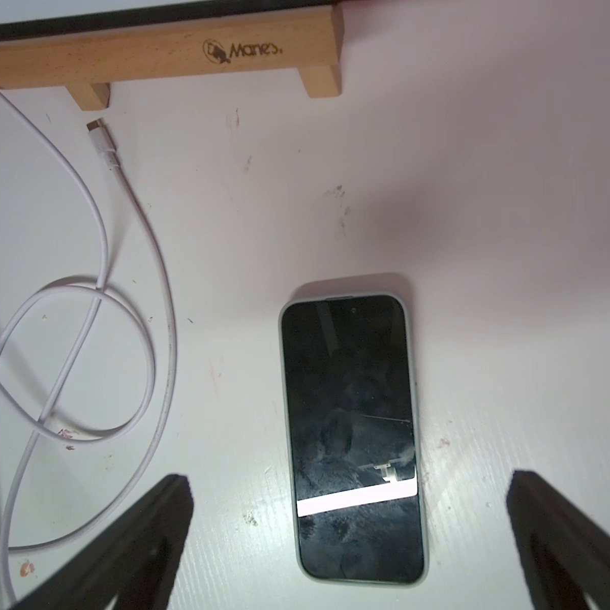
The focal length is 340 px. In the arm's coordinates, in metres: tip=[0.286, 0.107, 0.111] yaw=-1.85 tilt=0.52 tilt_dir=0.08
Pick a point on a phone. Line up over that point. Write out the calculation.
Phone: pixel (342, 335)
Going straight down, the gripper lands at: (380, 404)
Offset right in the picture ≈ -0.021 m
Offset up in the picture ≈ 0.034 m
Picture right, in the arm's axes = (cos(yaw), sin(yaw)) = (cos(-1.85), sin(-1.85)) = (-0.276, -0.961)
Picture up, in the arm's axes = (-sin(yaw), cos(yaw)) = (0.961, -0.276)
Move = offset right × picture right + offset up × picture up = -0.021 × (-0.276, -0.961) + 0.034 × (0.961, -0.276) = (0.038, 0.011) m
Goal = tip + move = (0.286, 0.107) + (0.038, 0.011) = (0.324, 0.118) m
Length of the move = √(0.038² + 0.011²) = 0.040 m
Already lined up (within 0.02 m)? 0.040 ≥ 0.02, so no
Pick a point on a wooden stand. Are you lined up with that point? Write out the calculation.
Wooden stand: pixel (298, 36)
Going straight down, the gripper lands at: (380, 404)
Offset right in the picture ≈ -0.031 m
Offset up in the picture ≈ 0.156 m
Picture right, in the arm's axes = (cos(yaw), sin(yaw)) = (cos(-1.85), sin(-1.85)) = (-0.276, -0.961)
Picture up, in the arm's axes = (-sin(yaw), cos(yaw)) = (0.961, -0.276)
Move = offset right × picture right + offset up × picture up = -0.031 × (-0.276, -0.961) + 0.156 × (0.961, -0.276) = (0.158, -0.013) m
Goal = tip + move = (0.286, 0.107) + (0.158, -0.013) = (0.444, 0.094) m
Length of the move = √(0.158² + (-0.013)²) = 0.159 m
Lined up (within 0.02 m)? 0.159 ≥ 0.02, so no
